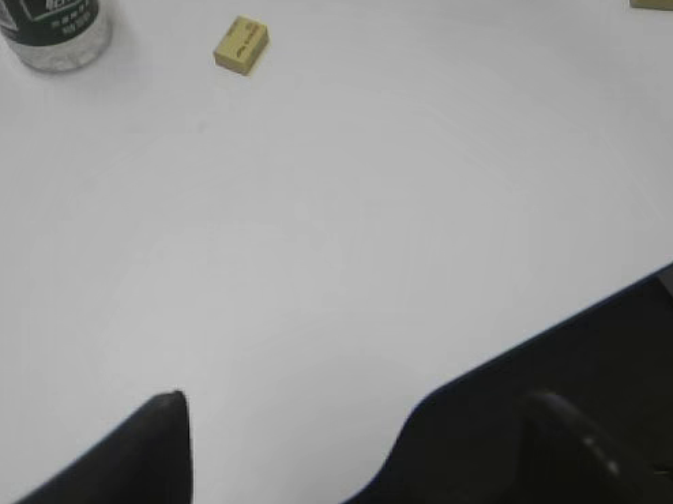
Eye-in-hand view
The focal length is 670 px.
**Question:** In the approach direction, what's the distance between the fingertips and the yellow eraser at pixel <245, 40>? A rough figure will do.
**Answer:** approx. 33 centimetres

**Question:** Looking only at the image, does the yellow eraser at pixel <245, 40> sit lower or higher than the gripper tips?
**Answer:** higher

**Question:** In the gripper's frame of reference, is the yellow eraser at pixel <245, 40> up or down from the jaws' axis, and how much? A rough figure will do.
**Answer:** 6 centimetres up

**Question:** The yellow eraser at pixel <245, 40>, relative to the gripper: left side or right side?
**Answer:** left

